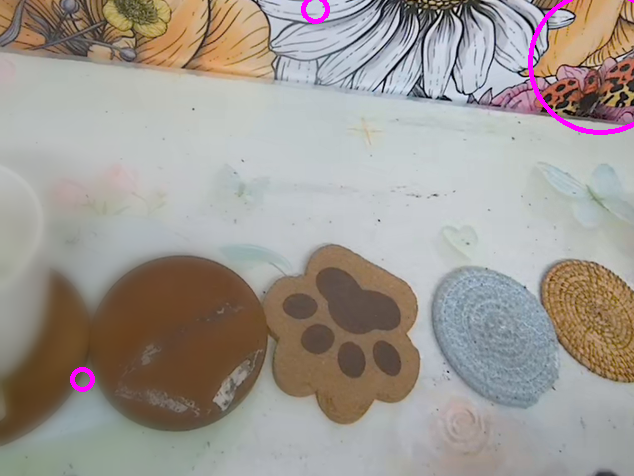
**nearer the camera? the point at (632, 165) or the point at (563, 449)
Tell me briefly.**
Pretty sure it's the point at (563, 449).

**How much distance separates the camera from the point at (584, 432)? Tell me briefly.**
Maybe 411 mm.

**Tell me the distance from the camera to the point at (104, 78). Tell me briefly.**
Estimated at 491 mm.

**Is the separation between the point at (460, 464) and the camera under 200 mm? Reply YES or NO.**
NO

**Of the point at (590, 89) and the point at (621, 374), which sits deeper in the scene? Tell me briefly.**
Farther: the point at (590, 89)

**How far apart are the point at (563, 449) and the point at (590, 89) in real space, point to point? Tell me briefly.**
They're about 431 mm apart.

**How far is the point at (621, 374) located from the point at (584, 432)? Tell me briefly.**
About 67 mm apart.

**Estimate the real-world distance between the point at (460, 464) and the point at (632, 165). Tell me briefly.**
The distance is about 428 mm.

